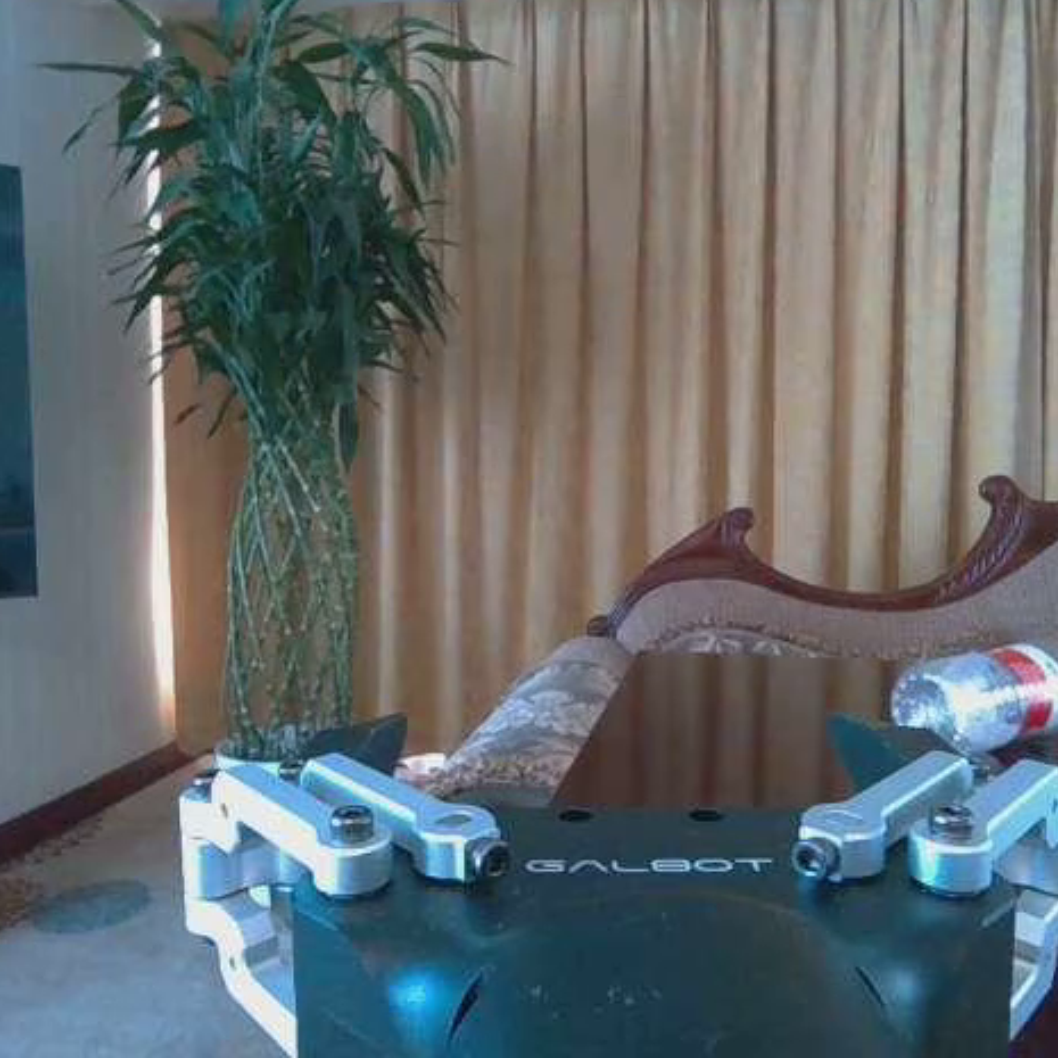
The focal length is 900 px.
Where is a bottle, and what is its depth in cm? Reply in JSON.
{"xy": [993, 699], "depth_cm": 56.5}
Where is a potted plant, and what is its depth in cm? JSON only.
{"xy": [290, 262], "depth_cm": 191.8}
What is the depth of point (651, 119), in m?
2.53
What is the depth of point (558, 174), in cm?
258.1
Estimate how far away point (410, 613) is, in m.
2.73
